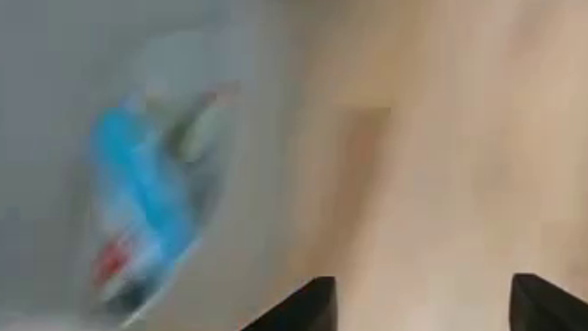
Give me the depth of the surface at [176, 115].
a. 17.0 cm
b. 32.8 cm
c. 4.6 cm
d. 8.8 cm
b. 32.8 cm

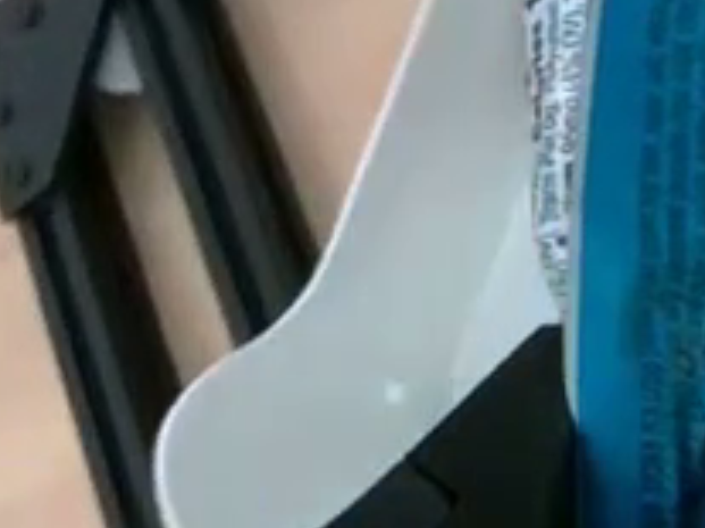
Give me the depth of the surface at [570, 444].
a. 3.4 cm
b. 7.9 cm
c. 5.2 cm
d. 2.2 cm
b. 7.9 cm

